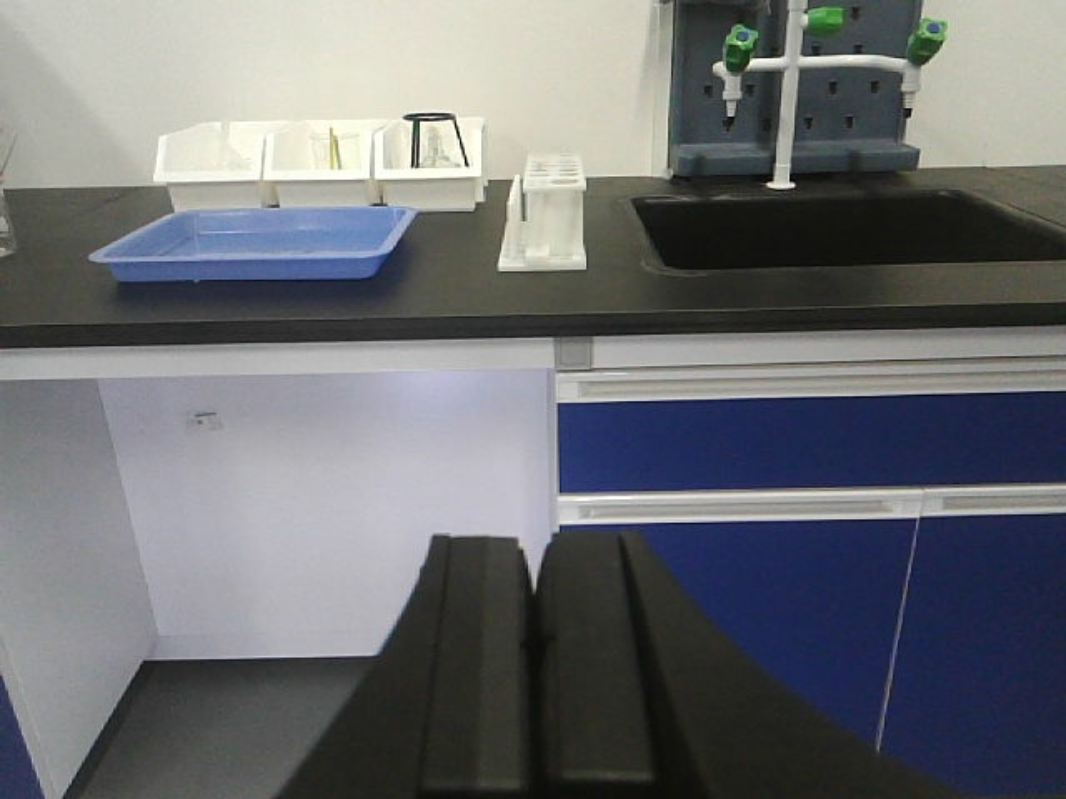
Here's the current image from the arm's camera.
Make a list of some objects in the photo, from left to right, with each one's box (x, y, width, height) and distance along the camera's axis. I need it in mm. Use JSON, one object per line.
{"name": "blue plastic tray", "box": [90, 206, 326, 75], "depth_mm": 1083}
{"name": "white plastic bin", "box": [153, 122, 133, 89], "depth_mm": 1331}
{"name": "white plastic bin", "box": [263, 120, 122, 86], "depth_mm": 1349}
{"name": "white plastic bin", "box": [373, 117, 112, 94], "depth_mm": 1203}
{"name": "blue cabinet drawer", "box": [558, 393, 508, 100], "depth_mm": 863}
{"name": "blue cabinet drawer", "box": [630, 519, 284, 225], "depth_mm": 938}
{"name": "black sink", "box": [631, 190, 435, 83], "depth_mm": 1280}
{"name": "blue pegboard drying rack", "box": [670, 0, 251, 176], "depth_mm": 1402}
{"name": "white lab faucet", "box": [713, 0, 233, 190], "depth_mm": 1048}
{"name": "blue cabinet drawer", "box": [884, 514, 182, 282], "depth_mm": 990}

